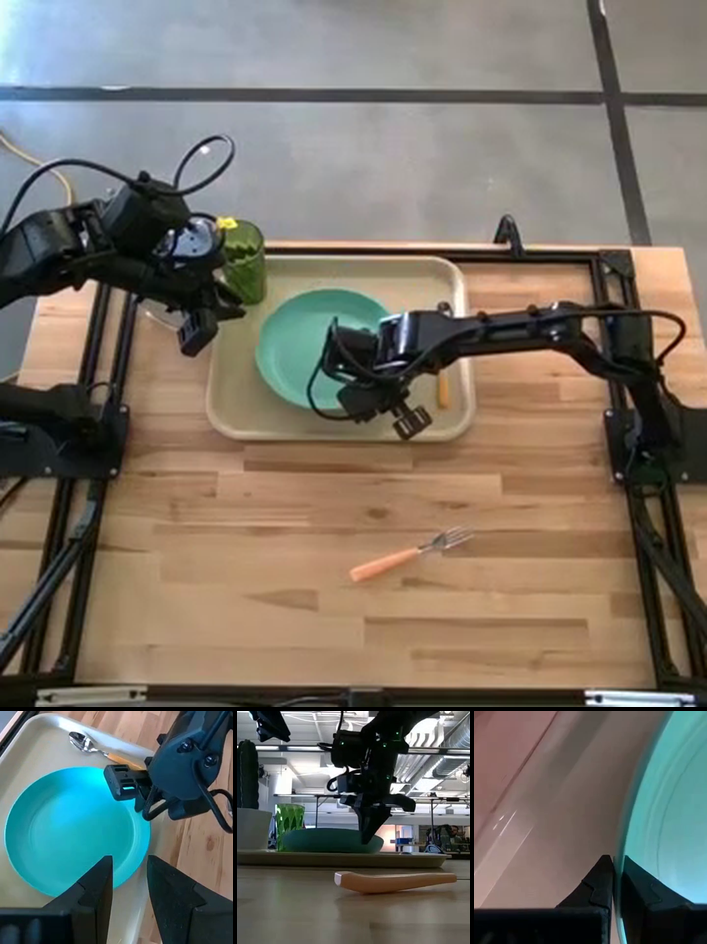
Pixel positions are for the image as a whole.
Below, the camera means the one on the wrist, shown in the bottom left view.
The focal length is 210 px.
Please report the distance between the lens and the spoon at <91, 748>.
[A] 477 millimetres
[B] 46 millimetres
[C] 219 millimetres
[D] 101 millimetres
A
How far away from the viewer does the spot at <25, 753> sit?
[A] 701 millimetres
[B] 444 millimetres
B
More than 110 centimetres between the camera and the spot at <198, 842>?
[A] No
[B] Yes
A
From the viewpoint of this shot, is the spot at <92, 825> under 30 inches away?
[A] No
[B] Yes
B
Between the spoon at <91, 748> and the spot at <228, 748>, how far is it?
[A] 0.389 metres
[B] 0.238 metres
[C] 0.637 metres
A
